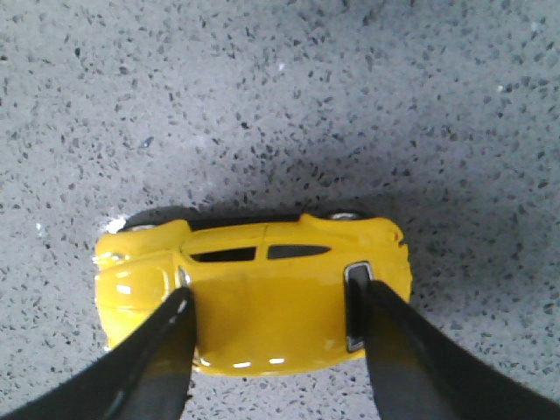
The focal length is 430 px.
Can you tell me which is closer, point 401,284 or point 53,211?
point 401,284

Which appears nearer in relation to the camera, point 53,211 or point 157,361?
point 157,361

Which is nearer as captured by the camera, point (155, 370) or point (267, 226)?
point (155, 370)

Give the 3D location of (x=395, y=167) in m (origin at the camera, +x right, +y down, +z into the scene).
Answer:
(0.041, -0.011, 0.148)

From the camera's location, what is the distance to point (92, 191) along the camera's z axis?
6.08 inches

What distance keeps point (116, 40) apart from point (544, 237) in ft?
0.53

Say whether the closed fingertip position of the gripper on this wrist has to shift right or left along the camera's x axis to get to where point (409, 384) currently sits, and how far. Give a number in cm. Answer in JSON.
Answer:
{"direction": "right", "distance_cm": 2.2}

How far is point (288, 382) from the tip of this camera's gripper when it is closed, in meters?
0.06

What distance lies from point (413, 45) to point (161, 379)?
0.12 metres

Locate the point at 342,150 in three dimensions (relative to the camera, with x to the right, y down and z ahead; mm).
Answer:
(22, -17, 148)

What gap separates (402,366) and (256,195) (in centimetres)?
8.1

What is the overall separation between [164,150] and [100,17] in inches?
1.89

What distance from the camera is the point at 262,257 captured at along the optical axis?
0.12 meters

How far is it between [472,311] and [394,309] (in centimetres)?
7.5

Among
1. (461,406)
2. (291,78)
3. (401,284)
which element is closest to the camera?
(461,406)

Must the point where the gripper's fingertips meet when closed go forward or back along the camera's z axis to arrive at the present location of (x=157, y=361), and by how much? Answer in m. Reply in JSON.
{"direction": "back", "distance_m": 0.035}

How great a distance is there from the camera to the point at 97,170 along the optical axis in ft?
0.50

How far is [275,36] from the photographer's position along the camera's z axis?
0.469ft

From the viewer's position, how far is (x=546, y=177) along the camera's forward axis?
0.480ft

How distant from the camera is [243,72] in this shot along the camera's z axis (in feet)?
0.48

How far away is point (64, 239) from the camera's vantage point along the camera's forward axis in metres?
0.16

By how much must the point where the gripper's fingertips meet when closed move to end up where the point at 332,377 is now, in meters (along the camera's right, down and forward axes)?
(0.018, 0.035, 0.046)

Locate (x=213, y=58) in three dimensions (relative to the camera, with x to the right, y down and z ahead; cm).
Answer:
(-2.2, -4.8, 14.5)

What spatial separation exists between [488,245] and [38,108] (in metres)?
0.16

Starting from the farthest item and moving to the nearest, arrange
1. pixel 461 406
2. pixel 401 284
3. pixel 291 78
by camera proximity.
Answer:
pixel 291 78
pixel 401 284
pixel 461 406

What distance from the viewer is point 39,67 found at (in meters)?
0.15

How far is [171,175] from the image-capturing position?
0.15m
